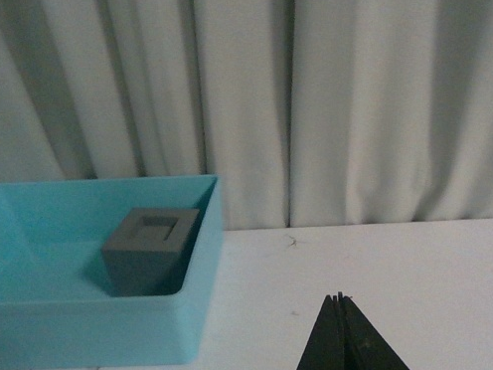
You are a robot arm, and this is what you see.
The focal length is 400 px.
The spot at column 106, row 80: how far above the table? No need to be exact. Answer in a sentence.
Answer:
Relative to the table, the height of the spot at column 106, row 80 is 23 cm.
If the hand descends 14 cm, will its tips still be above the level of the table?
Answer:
yes
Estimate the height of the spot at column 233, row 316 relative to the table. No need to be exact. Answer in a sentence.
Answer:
Relative to the table, the height of the spot at column 233, row 316 is 0 cm.
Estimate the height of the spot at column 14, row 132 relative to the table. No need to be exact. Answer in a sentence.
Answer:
The spot at column 14, row 132 is 17 cm above the table.
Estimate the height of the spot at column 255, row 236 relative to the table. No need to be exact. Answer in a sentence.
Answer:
The spot at column 255, row 236 is 0 cm above the table.
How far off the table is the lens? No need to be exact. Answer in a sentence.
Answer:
The lens's height over the table is 35 cm.
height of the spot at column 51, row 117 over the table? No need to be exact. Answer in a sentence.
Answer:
Relative to the table, the height of the spot at column 51, row 117 is 18 cm.
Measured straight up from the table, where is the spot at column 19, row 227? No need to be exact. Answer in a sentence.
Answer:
Measured up from the table, the spot at column 19, row 227 is at 4 cm.
